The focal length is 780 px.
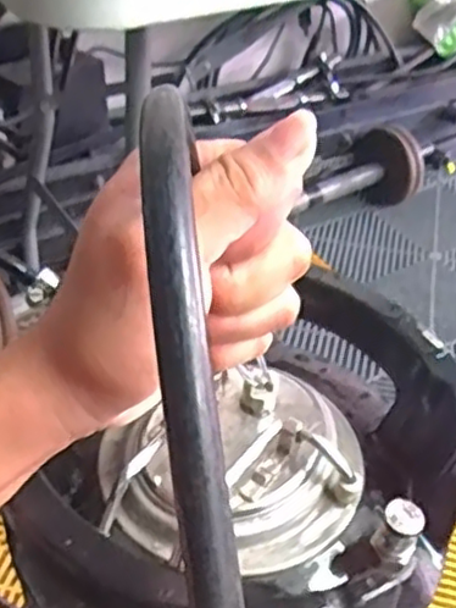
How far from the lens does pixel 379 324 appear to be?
38.8 cm

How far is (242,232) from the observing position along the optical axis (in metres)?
0.252

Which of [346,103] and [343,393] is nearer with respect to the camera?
[343,393]

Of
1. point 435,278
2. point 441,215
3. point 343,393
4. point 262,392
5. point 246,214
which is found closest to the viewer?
point 246,214

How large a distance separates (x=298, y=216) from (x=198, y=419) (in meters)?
1.427

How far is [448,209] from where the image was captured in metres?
1.659

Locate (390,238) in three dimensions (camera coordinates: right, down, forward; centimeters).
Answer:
(32.7, -13.1, 157.2)

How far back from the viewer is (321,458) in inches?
14.17

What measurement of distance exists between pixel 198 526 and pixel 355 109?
1.579 metres

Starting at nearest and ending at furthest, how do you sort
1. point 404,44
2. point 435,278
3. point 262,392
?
point 262,392 < point 435,278 < point 404,44

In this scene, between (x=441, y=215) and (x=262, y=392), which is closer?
(x=262, y=392)

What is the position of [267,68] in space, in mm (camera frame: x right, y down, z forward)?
(88, -518, 1728)

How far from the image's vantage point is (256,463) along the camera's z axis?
1.126ft

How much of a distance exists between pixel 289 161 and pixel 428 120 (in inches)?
61.92

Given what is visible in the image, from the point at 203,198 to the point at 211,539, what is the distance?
0.119 m

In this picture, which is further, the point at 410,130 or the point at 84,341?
the point at 410,130

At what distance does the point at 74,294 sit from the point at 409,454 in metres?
0.205

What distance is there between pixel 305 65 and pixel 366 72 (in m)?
0.175

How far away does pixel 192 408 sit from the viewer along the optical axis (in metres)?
0.153

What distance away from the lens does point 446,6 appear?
1.837 meters

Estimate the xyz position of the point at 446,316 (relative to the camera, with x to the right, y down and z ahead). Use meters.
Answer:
(0.392, 0.023, 1.397)

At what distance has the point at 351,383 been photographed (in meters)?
0.435

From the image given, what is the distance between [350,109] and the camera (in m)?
1.637
